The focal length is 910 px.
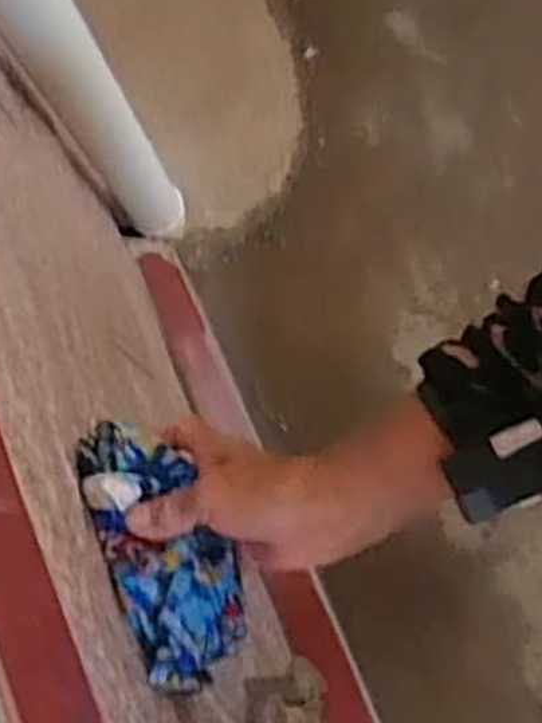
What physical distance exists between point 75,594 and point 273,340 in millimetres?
1024

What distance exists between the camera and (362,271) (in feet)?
4.90

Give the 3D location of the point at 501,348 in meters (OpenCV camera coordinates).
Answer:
(0.116, -0.008, 0.443)

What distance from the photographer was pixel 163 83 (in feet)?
4.68

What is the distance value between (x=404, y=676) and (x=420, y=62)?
947 mm

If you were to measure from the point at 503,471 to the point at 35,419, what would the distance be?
0.24 meters

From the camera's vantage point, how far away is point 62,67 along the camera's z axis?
3.148 feet

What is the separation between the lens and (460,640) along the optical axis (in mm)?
1237

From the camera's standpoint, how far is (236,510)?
0.47m

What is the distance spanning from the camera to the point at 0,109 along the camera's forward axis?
2.657 ft

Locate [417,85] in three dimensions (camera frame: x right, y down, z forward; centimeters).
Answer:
(24.6, -46.3, 146.0)

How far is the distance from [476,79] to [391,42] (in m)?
0.16

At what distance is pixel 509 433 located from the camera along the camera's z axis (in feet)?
1.38

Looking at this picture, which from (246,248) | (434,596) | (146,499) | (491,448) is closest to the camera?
(491,448)

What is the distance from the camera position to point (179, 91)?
143.3cm

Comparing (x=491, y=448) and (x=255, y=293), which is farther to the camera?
(x=255, y=293)

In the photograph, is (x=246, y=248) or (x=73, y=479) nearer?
(x=73, y=479)

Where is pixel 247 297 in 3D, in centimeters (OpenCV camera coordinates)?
(-3.3, -10.6, 144.2)

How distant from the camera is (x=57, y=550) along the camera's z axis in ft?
1.47

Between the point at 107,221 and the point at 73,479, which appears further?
the point at 107,221

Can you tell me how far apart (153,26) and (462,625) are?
1316 millimetres

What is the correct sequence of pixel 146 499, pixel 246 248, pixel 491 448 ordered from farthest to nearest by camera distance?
pixel 246 248, pixel 146 499, pixel 491 448

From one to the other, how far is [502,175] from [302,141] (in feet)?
1.11
